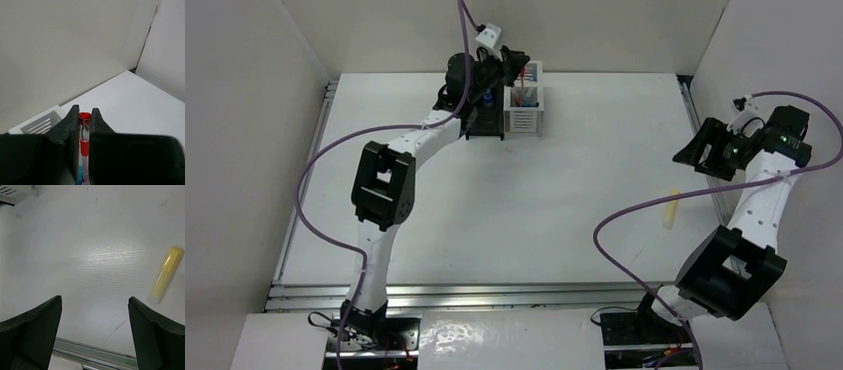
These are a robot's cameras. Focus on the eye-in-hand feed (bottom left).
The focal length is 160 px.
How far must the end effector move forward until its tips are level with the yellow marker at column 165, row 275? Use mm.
For the fingertips to be even with the yellow marker at column 165, row 275, the arm must advance 118 millimeters.

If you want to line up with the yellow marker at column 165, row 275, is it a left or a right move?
The yellow marker at column 165, row 275 lies to the gripper's right.

